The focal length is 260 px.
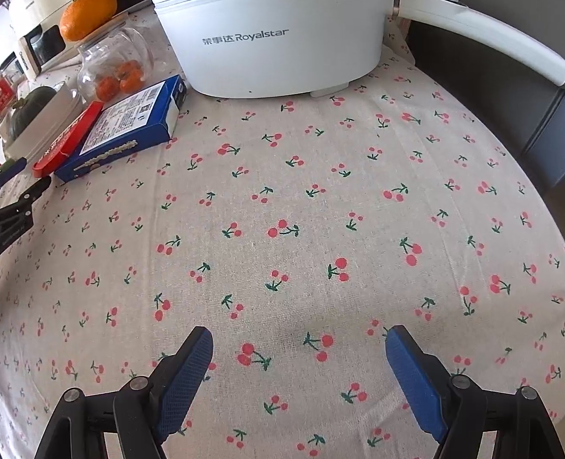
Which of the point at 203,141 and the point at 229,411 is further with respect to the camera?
the point at 203,141

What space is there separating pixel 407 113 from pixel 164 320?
0.243 metres

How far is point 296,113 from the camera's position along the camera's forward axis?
0.679 feet

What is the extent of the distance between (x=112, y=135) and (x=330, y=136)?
0.202 m

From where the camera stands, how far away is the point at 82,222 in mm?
193

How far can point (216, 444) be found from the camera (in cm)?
10.1

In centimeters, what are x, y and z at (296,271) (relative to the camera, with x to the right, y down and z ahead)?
(0.8, 2.3, 14.2)

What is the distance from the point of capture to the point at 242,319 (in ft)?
0.439

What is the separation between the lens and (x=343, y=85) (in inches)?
8.44

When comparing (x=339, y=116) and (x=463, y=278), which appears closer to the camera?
(x=463, y=278)

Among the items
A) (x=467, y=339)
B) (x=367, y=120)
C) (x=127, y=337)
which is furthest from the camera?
(x=367, y=120)

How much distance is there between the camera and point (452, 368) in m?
0.101

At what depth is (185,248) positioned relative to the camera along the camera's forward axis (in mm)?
161

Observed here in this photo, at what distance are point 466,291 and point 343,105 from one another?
0.571ft

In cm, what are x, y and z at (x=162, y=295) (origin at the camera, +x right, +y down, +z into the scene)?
(-7.5, 3.9, 14.7)

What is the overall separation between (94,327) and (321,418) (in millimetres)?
162

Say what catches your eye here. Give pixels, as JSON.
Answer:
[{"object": "lid", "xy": [69, 138]}, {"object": "white Royalstar pot", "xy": [273, 29]}]

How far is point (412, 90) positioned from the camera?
0.212 meters
